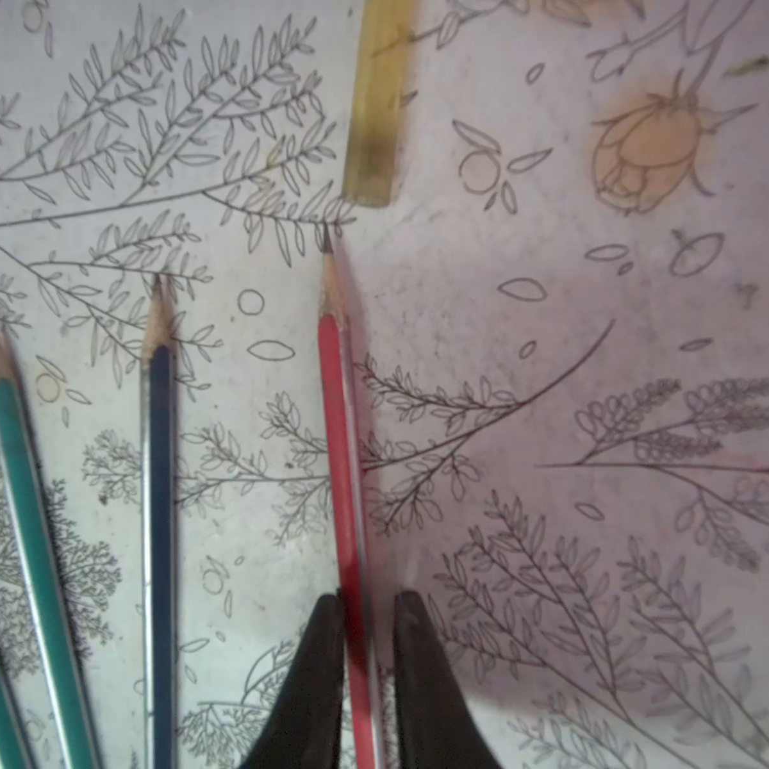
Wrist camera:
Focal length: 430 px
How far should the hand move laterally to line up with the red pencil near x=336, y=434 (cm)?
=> Left: 0.7 cm.
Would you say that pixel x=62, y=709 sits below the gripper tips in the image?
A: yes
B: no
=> A
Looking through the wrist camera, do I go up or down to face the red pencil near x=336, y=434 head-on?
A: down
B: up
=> B
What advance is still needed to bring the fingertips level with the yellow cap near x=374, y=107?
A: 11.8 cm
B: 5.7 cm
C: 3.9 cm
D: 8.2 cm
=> C
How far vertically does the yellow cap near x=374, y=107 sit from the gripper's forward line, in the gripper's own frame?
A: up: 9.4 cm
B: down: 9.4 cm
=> A
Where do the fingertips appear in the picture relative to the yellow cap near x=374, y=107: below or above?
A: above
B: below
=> B
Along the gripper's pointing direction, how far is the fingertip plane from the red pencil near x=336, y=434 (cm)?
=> 1.8 cm.
